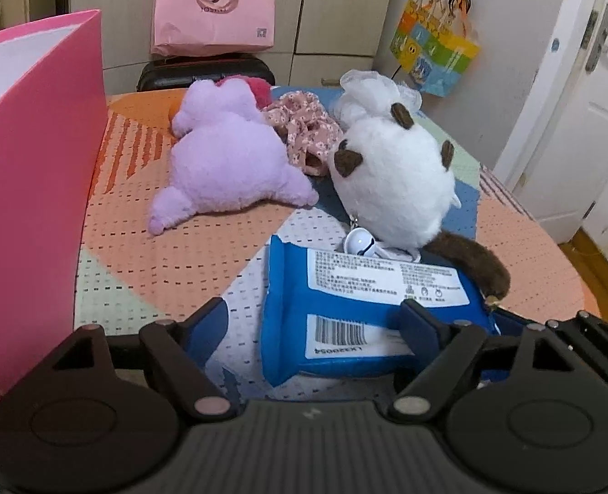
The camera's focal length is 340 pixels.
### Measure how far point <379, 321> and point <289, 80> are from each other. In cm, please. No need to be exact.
111

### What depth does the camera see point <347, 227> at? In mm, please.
223

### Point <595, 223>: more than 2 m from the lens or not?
Nope.

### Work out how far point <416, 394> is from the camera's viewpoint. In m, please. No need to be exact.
0.06

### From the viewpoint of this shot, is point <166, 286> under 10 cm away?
Nope.

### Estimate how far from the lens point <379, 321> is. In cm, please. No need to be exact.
16

